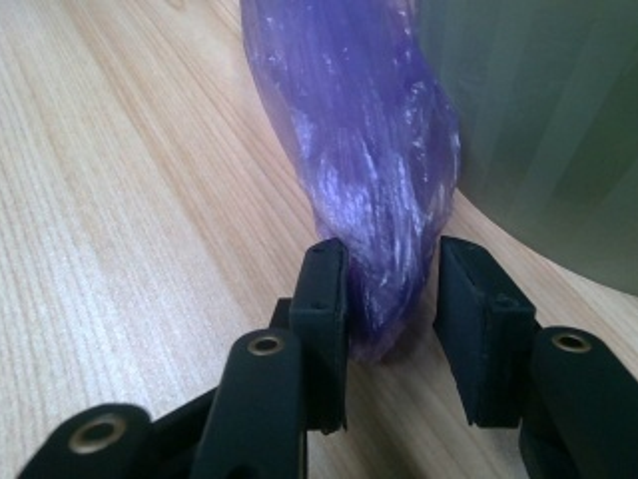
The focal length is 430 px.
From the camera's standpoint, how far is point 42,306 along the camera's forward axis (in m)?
0.121

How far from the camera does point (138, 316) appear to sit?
0.117 metres

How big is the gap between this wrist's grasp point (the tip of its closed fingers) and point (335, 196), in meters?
0.027

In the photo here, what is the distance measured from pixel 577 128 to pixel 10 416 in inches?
5.54

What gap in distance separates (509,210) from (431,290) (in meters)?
0.039

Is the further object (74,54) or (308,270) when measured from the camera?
(74,54)

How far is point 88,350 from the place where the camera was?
0.371 feet

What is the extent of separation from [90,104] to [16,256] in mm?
65

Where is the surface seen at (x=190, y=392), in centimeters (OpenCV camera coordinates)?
(-3.0, 3.6, 10.5)

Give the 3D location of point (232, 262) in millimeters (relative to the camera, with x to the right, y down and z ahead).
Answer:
(-24, 6, 124)

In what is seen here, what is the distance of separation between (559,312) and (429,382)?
4.0cm

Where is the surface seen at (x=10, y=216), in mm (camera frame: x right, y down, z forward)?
(-93, -7, 139)

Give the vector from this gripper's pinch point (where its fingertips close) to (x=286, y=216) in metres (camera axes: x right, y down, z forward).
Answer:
(-0.028, -0.013, 0.020)

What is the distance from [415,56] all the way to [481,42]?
0.048 ft

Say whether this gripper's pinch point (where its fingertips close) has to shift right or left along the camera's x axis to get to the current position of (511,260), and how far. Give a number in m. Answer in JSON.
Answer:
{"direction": "right", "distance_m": 0.036}

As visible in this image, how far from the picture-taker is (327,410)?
7.2 cm

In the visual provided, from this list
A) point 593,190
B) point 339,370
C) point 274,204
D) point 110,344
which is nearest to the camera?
point 339,370

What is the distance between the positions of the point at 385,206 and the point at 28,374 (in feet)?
0.314

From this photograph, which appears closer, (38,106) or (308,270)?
(308,270)

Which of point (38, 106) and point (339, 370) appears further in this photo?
point (38, 106)

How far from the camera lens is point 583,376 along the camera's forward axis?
0.055 m

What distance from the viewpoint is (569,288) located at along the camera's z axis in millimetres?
112

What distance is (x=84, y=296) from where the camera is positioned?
122 millimetres

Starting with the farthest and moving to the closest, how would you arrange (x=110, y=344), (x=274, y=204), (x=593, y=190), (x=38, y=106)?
(x=38, y=106) > (x=274, y=204) > (x=110, y=344) > (x=593, y=190)

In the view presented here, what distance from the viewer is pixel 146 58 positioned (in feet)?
0.586

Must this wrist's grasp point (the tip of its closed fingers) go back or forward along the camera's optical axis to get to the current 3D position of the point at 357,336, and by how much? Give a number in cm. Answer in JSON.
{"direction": "back", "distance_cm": 2.6}

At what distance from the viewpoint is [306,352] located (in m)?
0.070
